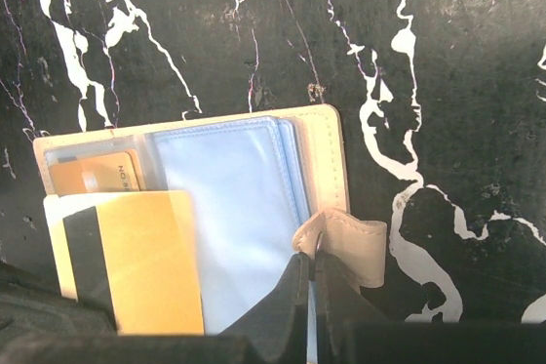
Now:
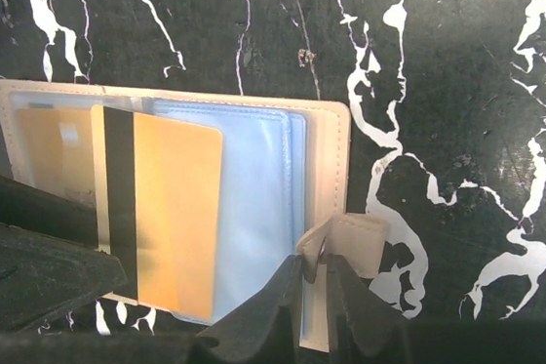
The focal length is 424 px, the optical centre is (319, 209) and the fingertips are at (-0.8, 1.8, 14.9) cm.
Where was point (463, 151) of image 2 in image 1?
[491, 180]
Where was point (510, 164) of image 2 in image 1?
out of view
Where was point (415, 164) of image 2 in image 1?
[439, 196]
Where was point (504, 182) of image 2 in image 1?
[541, 212]
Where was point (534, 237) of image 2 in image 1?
out of view
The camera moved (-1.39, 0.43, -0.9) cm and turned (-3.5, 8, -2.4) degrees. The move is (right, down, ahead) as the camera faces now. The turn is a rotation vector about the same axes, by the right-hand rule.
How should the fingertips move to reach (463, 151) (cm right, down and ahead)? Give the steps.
In image 1: (491, 180)
Lens distortion: small
Without the rotation = (491, 180) rotated by (3.5, -8, 2.4) degrees = (428, 161)
Disparity in x = 428 - 463 = -35 px
Pixels from centre = 428 - 319 = 109 px
Depth = (focal length × move right - pixels from centre × move ahead) / disparity = (424 × (-1.39) - 109 × (-0.9)) / (-35) = (-589.36 - (-98.1)) / (-35) = -491.26 / (-35) = 14.0 cm
Right of the camera = (x - centre x) × depth / focal length = (463 - 319) × 14.0 / 424 = 4.8 cm
Down from the camera = (y - centre y) × depth / focal length = (151 - 209) × 14.0 / 424 = -1.9 cm
Offset = (right, down, depth) - fingertips = (4.8, -1.9, 14.0) - (-0.8, 1.8, 14.9) = (5.6, -3.7, -0.9) cm
If I closed now, would that point be between the fingertips? no
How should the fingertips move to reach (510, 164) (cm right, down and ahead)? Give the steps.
In image 1: out of view, so can't triangulate
Estimated depth ≈ 13.5 cm
Right of the camera = (x - centre x) × depth / focal length = (510 - 319) × 13.5 / 424 = 6.1 cm
Down from the camera = (y - centre y) × depth / focal length = (164 - 209) × 13.5 / 424 = -1.4 cm
Offset = (right, down, depth) - fingertips = (6.1, -1.4, 13.5) - (-0.8, 1.8, 14.9) = (6.9, -3.2, -1.4) cm
If I closed now, would that point be between the fingertips? no
